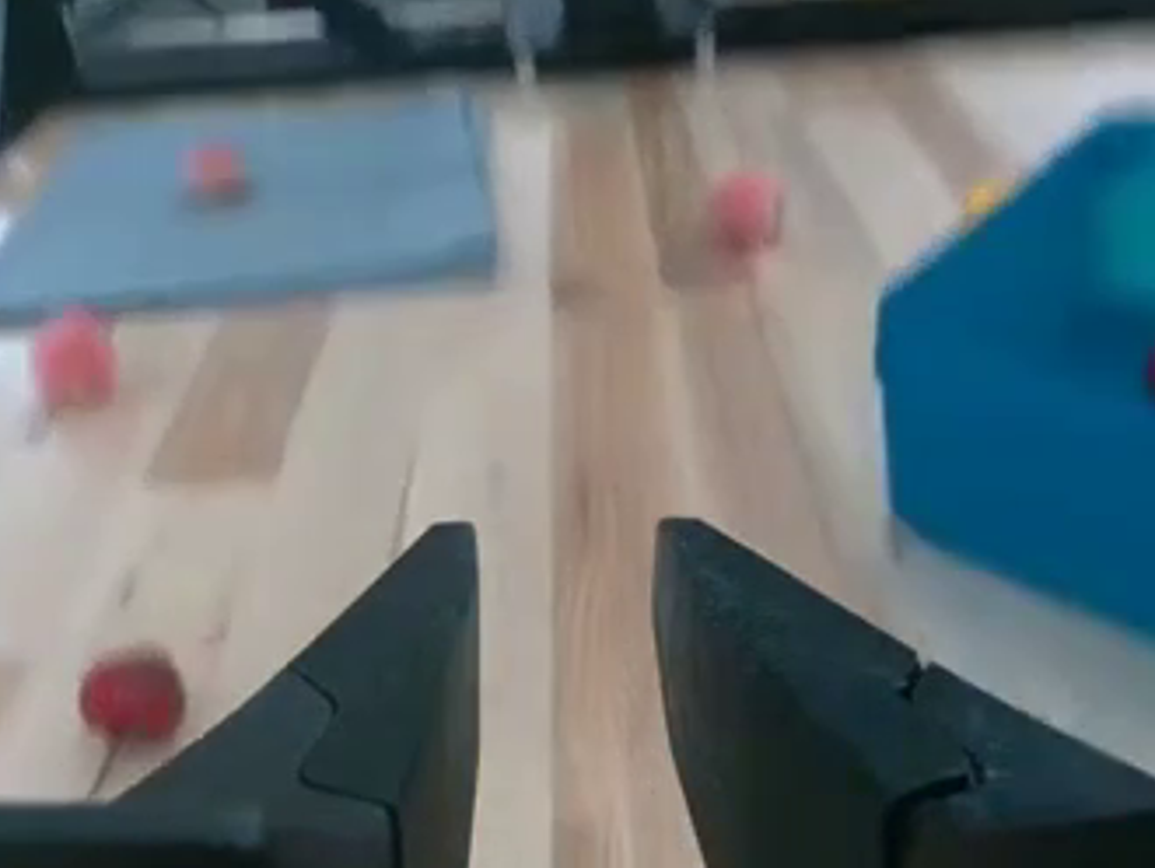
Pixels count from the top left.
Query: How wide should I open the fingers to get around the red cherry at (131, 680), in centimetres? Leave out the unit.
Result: 2.4
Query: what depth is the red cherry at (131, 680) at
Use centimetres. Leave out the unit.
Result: 26.7
